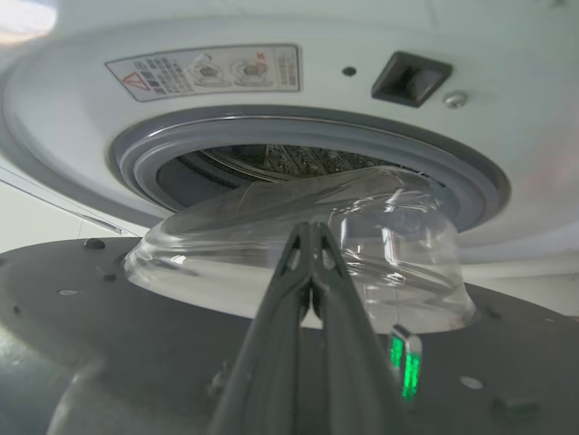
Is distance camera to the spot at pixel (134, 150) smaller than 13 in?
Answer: yes
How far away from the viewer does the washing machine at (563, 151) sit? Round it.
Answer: 13 cm
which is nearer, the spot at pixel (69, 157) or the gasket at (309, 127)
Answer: the gasket at (309, 127)
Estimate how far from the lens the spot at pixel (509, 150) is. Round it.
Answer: 14 cm
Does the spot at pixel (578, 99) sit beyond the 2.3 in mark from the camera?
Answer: yes
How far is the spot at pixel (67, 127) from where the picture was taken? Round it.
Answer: 17 cm
